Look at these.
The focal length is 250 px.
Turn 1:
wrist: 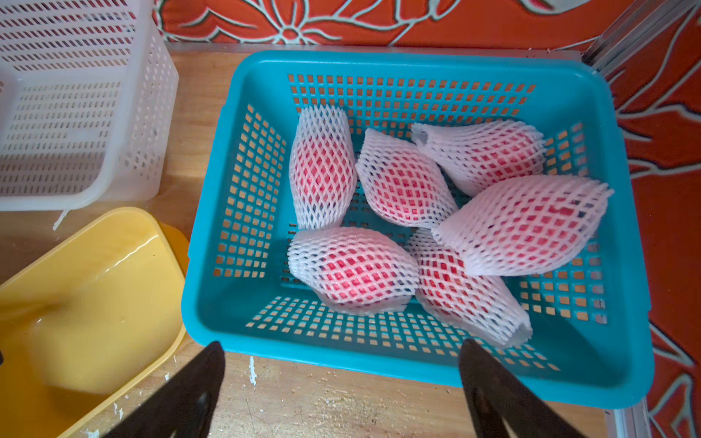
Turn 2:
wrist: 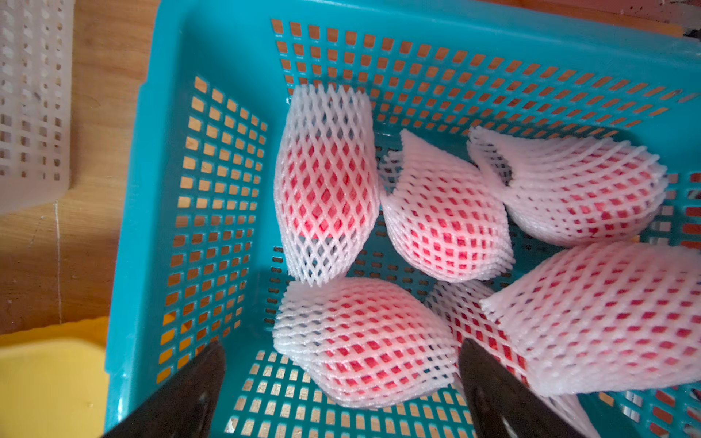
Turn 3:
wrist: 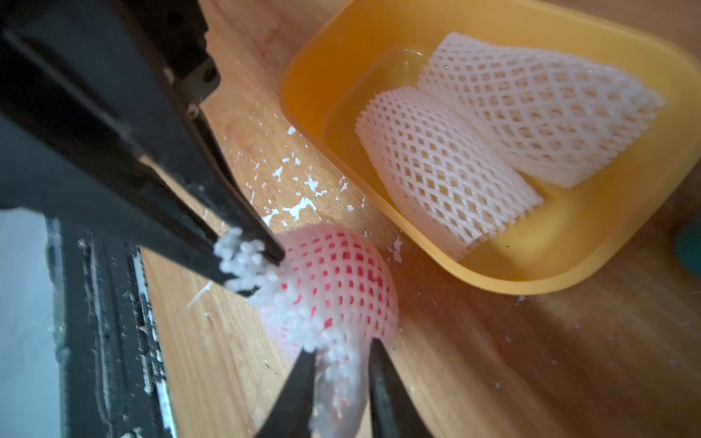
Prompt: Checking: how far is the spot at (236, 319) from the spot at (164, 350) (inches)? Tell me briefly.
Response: Looks like 3.3 inches.

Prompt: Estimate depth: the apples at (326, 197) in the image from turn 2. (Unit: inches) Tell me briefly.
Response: 6.1 inches.

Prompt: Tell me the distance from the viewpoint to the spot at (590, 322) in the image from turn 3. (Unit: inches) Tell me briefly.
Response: The spot at (590, 322) in the image from turn 3 sits about 6.0 inches away.

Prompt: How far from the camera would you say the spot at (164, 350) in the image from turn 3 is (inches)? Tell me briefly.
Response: 9.4 inches or so.

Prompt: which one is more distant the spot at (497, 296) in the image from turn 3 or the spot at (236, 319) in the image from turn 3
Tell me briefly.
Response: Probably the spot at (236, 319) in the image from turn 3.

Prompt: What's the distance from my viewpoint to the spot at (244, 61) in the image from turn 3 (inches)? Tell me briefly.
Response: About 13.9 inches.

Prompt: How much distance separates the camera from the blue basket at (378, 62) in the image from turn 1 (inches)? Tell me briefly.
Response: It's 9.4 inches away.

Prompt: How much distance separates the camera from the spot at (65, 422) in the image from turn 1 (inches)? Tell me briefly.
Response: I'd say 9.8 inches.

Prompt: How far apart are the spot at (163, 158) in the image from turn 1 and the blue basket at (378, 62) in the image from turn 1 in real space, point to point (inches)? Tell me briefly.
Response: I'd say 12.1 inches.

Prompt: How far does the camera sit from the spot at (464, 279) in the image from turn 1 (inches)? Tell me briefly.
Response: That's 8.4 inches.

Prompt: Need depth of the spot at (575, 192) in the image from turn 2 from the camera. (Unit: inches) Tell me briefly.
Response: It's 5.9 inches away.

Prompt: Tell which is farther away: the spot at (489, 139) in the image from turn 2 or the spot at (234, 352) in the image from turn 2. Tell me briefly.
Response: The spot at (234, 352) in the image from turn 2, I'd say.

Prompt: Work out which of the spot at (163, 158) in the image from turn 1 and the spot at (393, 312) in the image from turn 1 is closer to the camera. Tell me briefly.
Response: It's the spot at (393, 312) in the image from turn 1.

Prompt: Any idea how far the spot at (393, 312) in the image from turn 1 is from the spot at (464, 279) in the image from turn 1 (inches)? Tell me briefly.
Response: Straight line: 3.3 inches.

